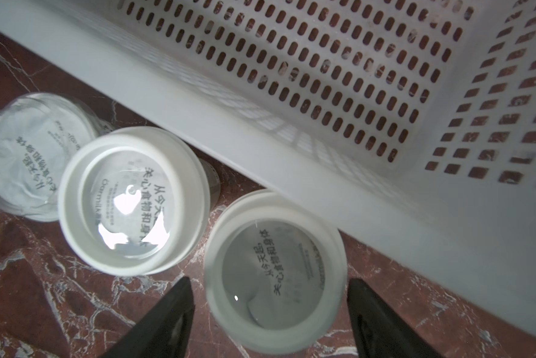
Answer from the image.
1. What would it take, sideways and vertically, for the arm to point at the basket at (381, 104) (mm)?
86 mm right; 61 mm up
2. Robot, how far forward along the approach axis is the yogurt cup at (276, 257) from your fingertips (mm)?
6 mm
3. The yogurt cup at (276, 257): lateral and vertical shift needed to align the TCP (mm)?
3 mm right; 13 mm up
4. Estimate depth: the basket. Give it in mm.
157 mm
